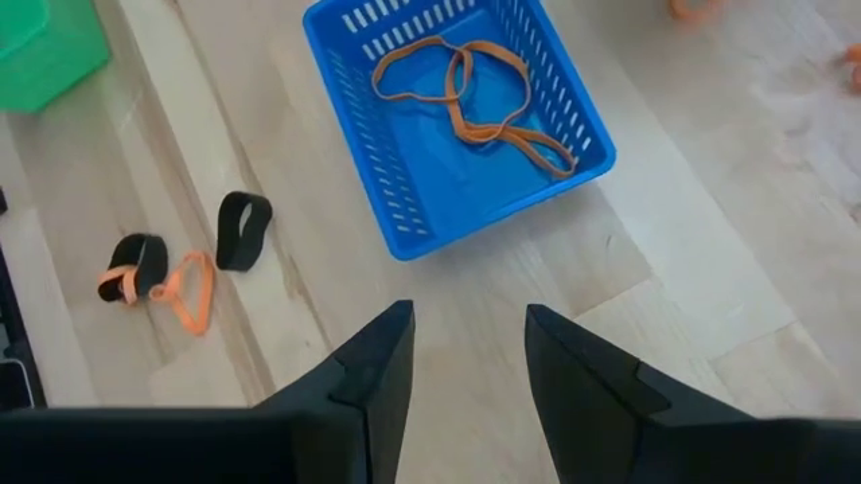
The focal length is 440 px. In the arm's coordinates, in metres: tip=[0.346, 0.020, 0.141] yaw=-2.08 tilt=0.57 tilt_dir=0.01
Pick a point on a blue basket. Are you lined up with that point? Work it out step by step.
Blue basket: pixel (428, 151)
Where the gripper would land: (528, 309)
Offset right in the picture: about -0.059 m
Offset up in the picture: about 0.097 m
Picture right, in the arm's axes = (cos(yaw), sin(yaw)) = (cos(-2.08), sin(-2.08)) = (-0.487, -0.873)
Picture up, in the arm's axes = (-sin(yaw), cos(yaw)) = (0.873, -0.487)
Move = offset right * picture right + offset up * picture up = -0.059 * (-0.487, -0.873) + 0.097 * (0.873, -0.487) = (0.113, 0.004) m
Goal = tip + move = (0.346, 0.020) + (0.113, 0.004) = (0.459, 0.024) m
Length of the move = sqrt(0.113^2 + 0.004^2) = 0.113 m
Lined up (within 0.02 m)? 0.113 >= 0.02, so no
